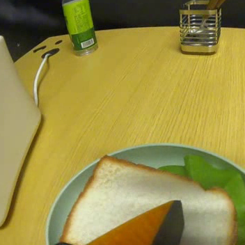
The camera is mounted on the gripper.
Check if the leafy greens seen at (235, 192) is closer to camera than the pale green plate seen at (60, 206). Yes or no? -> yes
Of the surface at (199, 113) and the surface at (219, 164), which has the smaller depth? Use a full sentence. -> Between the surface at (199, 113) and the surface at (219, 164), the lens is nearest to the surface at (219, 164).
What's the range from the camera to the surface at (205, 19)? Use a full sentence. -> The surface at (205, 19) appears at a camera distance of 0.365 m.
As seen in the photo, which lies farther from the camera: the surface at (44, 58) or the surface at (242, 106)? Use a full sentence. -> In this photo, of the surface at (44, 58) and the surface at (242, 106), the more distant one is the surface at (44, 58).
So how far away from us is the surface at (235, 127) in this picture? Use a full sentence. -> Seen from the camera, the surface at (235, 127) lies at a depth of 0.246 m.
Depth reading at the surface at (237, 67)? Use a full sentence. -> The range from the camera to the surface at (237, 67) is 0.345 m.
